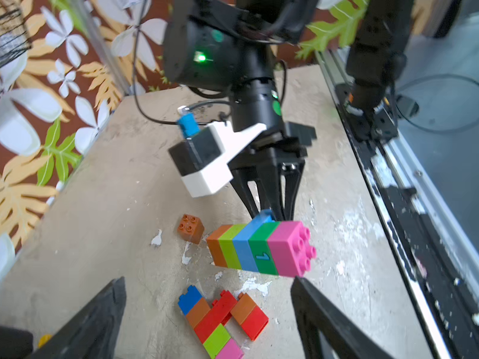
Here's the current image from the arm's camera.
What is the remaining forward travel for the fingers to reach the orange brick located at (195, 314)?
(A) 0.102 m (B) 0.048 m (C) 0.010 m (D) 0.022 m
A
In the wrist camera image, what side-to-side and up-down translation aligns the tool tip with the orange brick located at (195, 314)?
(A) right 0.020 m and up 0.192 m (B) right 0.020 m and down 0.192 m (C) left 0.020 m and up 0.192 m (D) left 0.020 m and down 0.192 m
D
